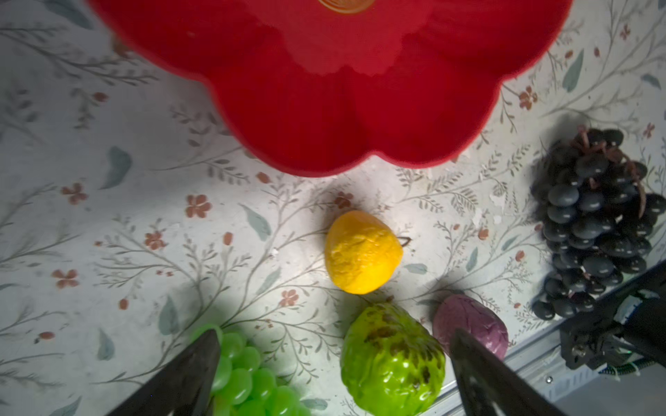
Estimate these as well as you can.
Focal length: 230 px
On the horizontal axis of the image, the bright green bumpy fruit at pixel (392, 361) is positioned relative to the gripper on the right.
From the bright green bumpy fruit at pixel (392, 361), the spot where the fruit bowl at pixel (336, 81) is lies, in the camera's frame, 36 millimetres to the left, 174 millimetres up and 4 millimetres forward.
